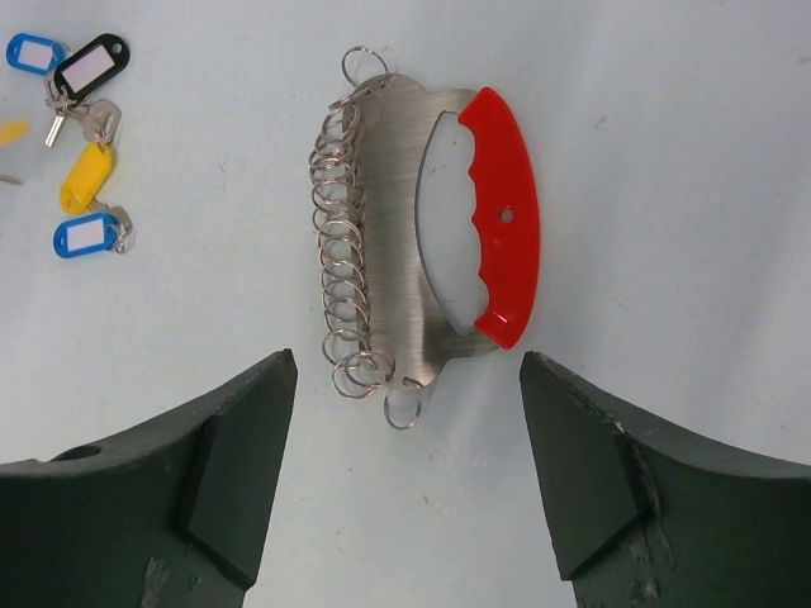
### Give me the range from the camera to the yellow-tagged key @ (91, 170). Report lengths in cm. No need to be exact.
About 28 cm from the camera.

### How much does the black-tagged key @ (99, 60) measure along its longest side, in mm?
Around 48 mm long.

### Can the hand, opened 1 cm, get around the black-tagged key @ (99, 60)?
Nope

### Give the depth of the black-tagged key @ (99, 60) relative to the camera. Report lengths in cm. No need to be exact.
It's 28 cm away.

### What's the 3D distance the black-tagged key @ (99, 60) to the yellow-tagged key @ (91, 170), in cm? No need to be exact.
About 6 cm apart.

